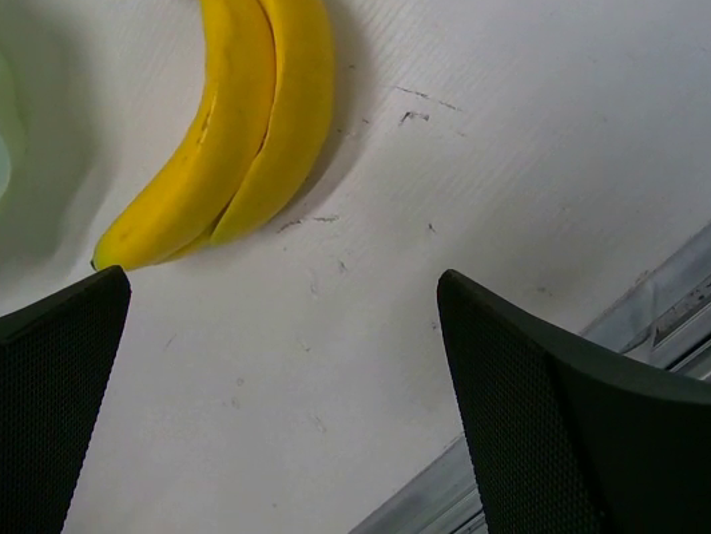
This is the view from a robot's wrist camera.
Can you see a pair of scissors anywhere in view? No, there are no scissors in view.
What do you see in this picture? Yellow bananas lie on a scuffed white surface beyond my two dark gripper fingers, with part of a pale greenish object at the left edge and a metallic rail at the lower right.
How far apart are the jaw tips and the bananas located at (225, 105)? 0.09 m
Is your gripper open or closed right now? It is open.
